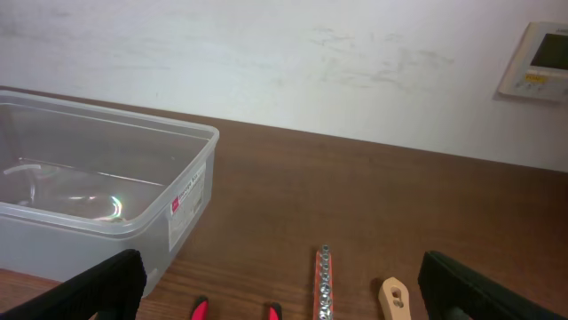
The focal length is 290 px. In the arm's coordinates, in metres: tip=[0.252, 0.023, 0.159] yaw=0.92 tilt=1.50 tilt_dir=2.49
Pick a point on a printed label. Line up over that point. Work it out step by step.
Printed label: pixel (186, 204)
Spot straight below the gripper: below the picture
Gap right in the picture ≈ -0.083 m
Gap up in the picture ≈ 0.160 m
Picture right, in the arm's axes = (cos(yaw), sin(yaw)) = (cos(0.92), sin(0.92)) = (0.606, 0.796)
Picture up, in the arm's axes = (-sin(yaw), cos(yaw)) = (-0.796, 0.606)
Move = gap right × picture right + gap up × picture up = -0.083 × (0.606, 0.796) + 0.160 × (-0.796, 0.606) = (-0.178, 0.031) m
New position = tip + move = (0.252, 0.023) + (-0.178, 0.031) = (0.074, 0.054) m
Distance to move = √((-0.178)² + 0.031²) = 0.181 m
Lined up before the move (within 0.02 m)? 0.181 ≥ 0.02, so no
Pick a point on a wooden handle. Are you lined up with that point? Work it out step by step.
Wooden handle: pixel (393, 292)
Spot straight below the gripper: below the picture
Gap right in the picture ≈ 0.129 m
Gap up in the picture ≈ 0.120 m
Picture right, in the arm's axes = (cos(yaw), sin(yaw)) = (cos(0.92), sin(0.92)) = (0.606, 0.796)
Picture up, in the arm's axes = (-sin(yaw), cos(yaw)) = (-0.796, 0.606)
Move = gap right × picture right + gap up × picture up = 0.129 × (0.606, 0.796) + 0.120 × (-0.796, 0.606) = (-0.017, 0.175) m
New position = tip + move = (0.252, 0.023) + (-0.017, 0.175) = (0.235, 0.198) m
Distance to move = √((-0.017)² + 0.175²) = 0.176 m
Lined up (within 0.02 m)? 0.176 ≥ 0.02, so no
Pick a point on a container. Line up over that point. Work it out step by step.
Container: pixel (107, 168)
Spot straight below the gripper: below the picture
Gap right in the picture ≈ -0.232 m
Gap up in the picture ≈ 0.280 m
Picture right, in the arm's axes = (cos(yaw), sin(yaw)) = (cos(0.92), sin(0.92)) = (0.606, 0.796)
Picture up, in the arm's axes = (-sin(yaw), cos(yaw)) = (-0.796, 0.606)
Move = gap right × picture right + gap up × picture up = -0.232 × (0.606, 0.796) + 0.280 × (-0.796, 0.606) = (-0.363, -0.015) m
New position = tip + move = (0.252, 0.023) + (-0.363, -0.015) = (-0.111, 0.008) m
Distance to move = √((-0.363)² + (-0.015)²) = 0.363 m
Lined up before the move (within 0.02 m)? 0.363 ≥ 0.02, so no
